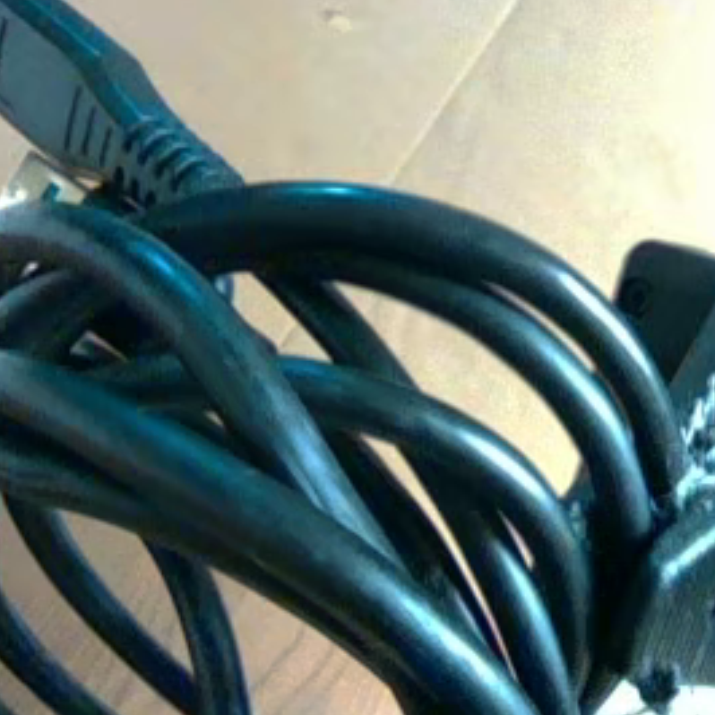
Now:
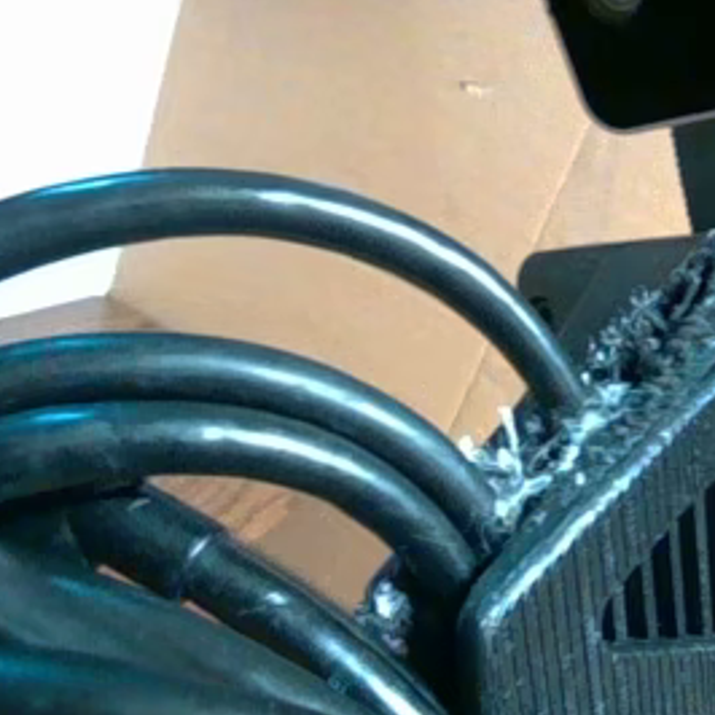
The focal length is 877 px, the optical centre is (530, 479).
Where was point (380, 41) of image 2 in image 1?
out of view
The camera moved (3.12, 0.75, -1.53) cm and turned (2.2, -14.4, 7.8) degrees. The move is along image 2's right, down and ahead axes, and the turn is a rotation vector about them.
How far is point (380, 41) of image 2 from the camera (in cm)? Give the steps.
Same point in image 1: out of view, so can't triangulate
Depth by eye ≈ 79.4 cm
